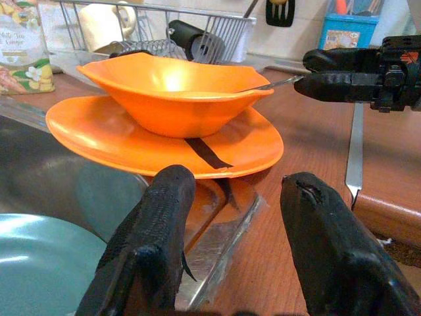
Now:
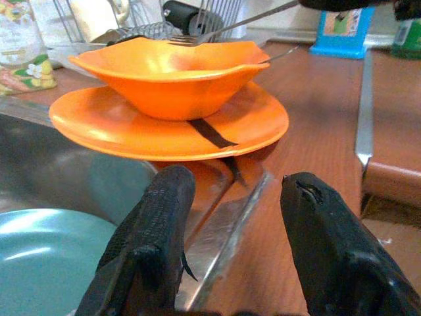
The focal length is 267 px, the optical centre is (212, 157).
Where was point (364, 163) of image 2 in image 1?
[354, 195]
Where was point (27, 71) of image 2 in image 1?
[26, 73]
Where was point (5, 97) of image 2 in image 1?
[1, 97]
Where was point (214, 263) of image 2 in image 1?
[202, 285]
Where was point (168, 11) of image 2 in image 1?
[172, 30]
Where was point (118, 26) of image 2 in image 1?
[123, 39]
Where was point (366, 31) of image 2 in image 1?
hidden
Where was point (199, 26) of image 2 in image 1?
[202, 47]
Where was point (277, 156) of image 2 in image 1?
[270, 181]
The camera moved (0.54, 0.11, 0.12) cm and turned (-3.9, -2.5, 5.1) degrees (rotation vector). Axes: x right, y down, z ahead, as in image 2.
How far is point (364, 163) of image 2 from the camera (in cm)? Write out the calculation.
In image 1: (354, 195)
Lens distortion: small
Without the rotation = (354, 195) rotated by (3.9, 2.5, -5.1) degrees = (371, 164)
Shift in x = 371 - 364 = 7 px, too small to triangulate
Estimated depth ≈ 23.2 cm
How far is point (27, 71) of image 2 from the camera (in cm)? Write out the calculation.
In image 1: (26, 73)
Lens distortion: small
Without the rotation = (26, 73) rotated by (3.9, 2.5, -5.1) degrees = (32, 72)
Shift in x = 32 - 27 = 5 px, too small to triangulate
Estimated depth ≈ 36.2 cm
